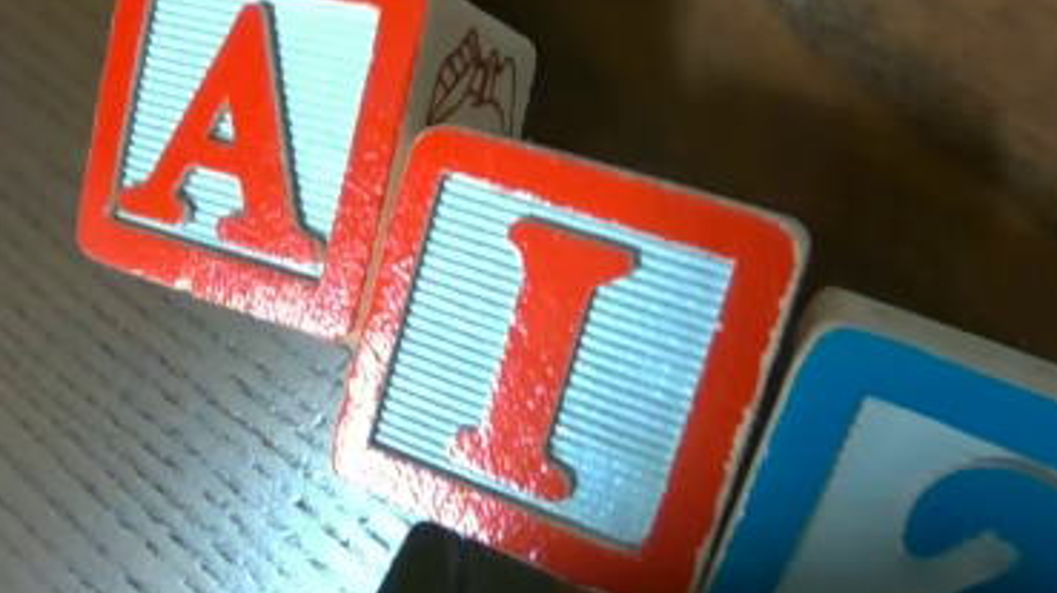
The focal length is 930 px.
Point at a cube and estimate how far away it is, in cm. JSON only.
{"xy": [582, 285], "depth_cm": 6.7}
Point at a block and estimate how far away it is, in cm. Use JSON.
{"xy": [1015, 571], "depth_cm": 5.7}
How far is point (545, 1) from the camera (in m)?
0.099
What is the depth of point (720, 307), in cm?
6.3
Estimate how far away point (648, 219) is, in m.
0.065
